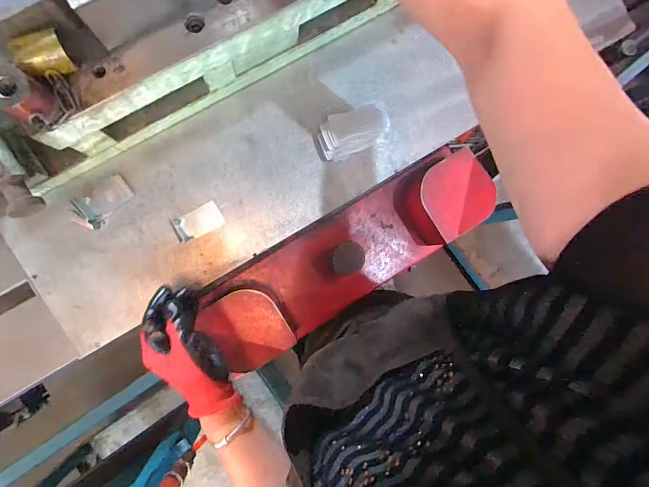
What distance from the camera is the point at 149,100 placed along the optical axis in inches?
16.87

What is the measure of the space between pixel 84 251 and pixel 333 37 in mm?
474

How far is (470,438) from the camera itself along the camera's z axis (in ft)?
0.649

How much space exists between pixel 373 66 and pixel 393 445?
51.5 centimetres

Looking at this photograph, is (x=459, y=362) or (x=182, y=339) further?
(x=182, y=339)

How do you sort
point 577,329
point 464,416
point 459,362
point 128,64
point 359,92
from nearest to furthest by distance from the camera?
point 577,329, point 464,416, point 459,362, point 128,64, point 359,92

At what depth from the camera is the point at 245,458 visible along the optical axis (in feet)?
1.370

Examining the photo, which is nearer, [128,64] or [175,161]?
[128,64]

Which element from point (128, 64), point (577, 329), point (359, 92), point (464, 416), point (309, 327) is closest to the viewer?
point (577, 329)

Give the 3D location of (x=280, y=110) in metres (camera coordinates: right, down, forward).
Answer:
(-0.067, -0.201, 0.546)

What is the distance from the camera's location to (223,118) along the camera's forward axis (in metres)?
0.528

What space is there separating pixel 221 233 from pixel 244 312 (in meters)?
0.129

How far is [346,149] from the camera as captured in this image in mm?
523

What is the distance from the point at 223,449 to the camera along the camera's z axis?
41.0 centimetres

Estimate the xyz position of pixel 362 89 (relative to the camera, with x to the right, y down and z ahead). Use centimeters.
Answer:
(5.9, -23.7, 55.8)

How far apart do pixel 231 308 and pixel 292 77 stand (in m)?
0.364

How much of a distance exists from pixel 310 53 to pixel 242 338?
448 mm

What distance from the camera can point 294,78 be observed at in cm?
55.0

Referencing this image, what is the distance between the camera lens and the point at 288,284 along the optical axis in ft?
2.104

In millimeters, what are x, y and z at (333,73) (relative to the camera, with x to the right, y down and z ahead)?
(13, -258, 551)

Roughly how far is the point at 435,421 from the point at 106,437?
53.97 inches

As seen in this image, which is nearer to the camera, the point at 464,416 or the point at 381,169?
the point at 464,416

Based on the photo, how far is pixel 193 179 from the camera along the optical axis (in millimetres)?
524
